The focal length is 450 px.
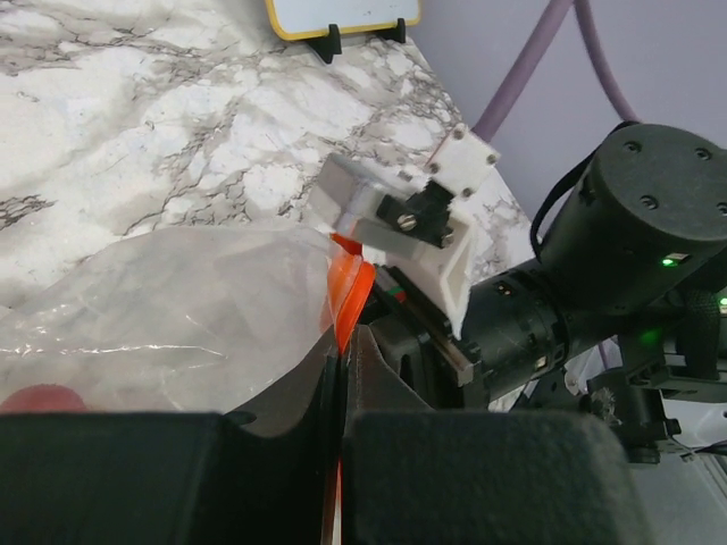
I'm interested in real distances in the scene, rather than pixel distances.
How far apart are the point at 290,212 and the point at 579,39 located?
1.483 feet

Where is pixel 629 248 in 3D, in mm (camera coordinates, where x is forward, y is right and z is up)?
(161, 95, 11)

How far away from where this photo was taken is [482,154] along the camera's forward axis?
0.14m

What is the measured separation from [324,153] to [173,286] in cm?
22.2

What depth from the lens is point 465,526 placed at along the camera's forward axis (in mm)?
28

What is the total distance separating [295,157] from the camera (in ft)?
1.44

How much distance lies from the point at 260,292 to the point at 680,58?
0.56m

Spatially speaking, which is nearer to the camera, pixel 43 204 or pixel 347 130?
pixel 43 204

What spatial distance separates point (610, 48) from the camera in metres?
0.55

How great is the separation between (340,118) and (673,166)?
0.39 meters

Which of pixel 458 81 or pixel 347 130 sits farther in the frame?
pixel 458 81

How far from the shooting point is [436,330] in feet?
0.60

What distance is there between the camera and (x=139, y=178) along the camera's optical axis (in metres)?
0.34

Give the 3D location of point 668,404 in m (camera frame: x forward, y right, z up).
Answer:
(0.388, 0.265, -0.111)

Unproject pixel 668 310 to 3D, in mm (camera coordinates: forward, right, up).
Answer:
(211, 144, -15)

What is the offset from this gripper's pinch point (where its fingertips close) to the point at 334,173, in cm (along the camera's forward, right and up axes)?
(2.1, -0.5, 5.9)

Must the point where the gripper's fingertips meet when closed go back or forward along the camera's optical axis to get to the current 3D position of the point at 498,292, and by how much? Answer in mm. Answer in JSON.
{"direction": "forward", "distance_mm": 68}

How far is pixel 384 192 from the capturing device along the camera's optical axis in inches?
5.91

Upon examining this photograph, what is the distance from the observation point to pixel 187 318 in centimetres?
31.3

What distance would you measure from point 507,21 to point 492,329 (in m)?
0.56

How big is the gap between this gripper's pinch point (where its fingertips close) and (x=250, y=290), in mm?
191

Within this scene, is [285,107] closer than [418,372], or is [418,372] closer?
[418,372]

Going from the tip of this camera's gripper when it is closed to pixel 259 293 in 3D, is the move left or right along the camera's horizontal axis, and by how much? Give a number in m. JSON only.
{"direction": "left", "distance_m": 0.071}

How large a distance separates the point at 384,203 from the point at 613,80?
1.851 feet

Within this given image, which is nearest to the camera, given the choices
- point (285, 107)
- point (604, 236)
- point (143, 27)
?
point (604, 236)

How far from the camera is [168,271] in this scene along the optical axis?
0.32m

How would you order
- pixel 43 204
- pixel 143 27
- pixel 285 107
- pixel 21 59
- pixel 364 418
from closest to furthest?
pixel 364 418 < pixel 43 204 < pixel 21 59 < pixel 143 27 < pixel 285 107
